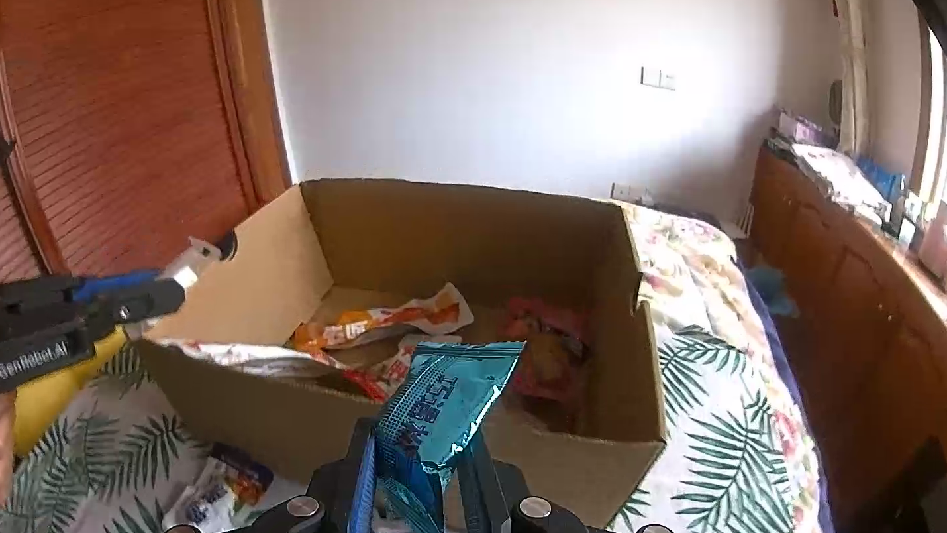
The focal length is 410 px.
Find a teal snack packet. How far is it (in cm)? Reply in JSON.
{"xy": [432, 418], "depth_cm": 10.7}
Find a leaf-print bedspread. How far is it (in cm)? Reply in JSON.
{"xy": [733, 478], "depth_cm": 21.9}
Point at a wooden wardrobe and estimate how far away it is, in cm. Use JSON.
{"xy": [145, 155], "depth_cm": 77.3}
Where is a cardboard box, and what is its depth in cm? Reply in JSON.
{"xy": [328, 248], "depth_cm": 41.3}
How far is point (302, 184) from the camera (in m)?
0.377
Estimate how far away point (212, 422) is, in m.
0.243
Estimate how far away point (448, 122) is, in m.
1.797
